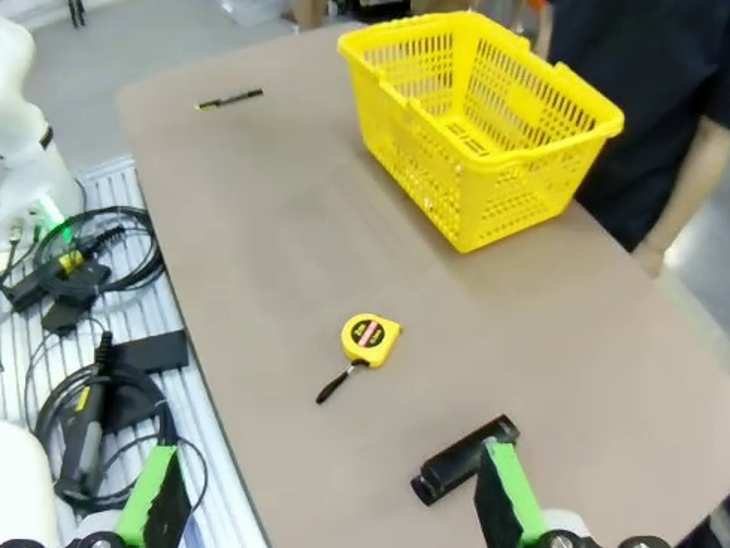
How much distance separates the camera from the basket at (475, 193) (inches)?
23.8

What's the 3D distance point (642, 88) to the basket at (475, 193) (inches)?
14.9

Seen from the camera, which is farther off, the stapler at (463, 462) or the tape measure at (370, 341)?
tape measure

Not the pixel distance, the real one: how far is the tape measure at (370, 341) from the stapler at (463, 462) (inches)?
7.0

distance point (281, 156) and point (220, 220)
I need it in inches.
6.5

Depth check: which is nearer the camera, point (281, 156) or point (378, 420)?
point (378, 420)

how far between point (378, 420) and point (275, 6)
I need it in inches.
129.7

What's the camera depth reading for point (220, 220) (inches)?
29.9

